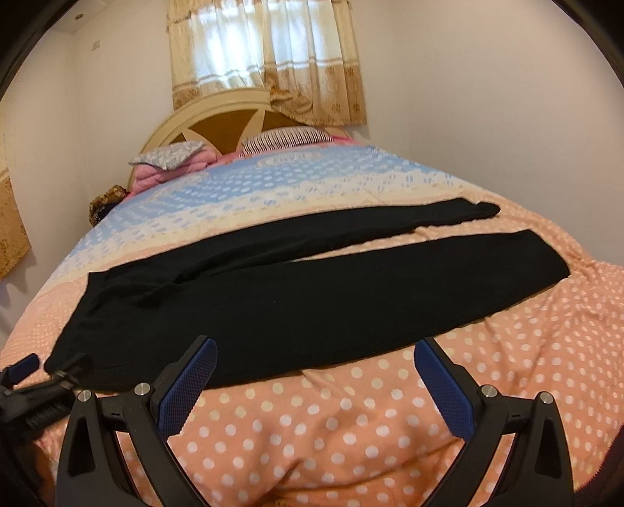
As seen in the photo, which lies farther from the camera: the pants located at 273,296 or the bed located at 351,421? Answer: The pants is further away.
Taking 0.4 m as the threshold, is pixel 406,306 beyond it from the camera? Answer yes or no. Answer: No.
